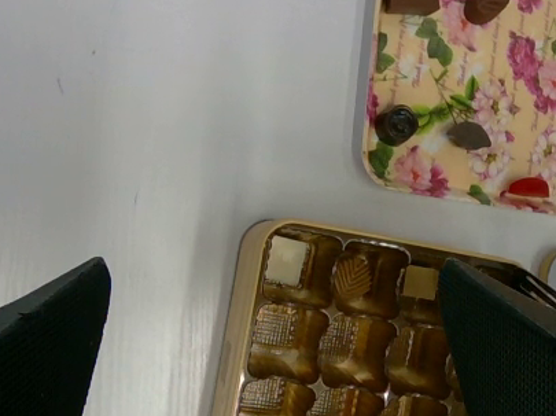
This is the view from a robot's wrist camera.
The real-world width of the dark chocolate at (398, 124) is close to 2.8 centimeters.
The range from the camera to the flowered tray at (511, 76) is 39.8 centimeters.
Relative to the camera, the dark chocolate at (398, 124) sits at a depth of 36.0 centimeters.
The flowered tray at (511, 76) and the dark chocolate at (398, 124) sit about 10.8 centimeters from each other.
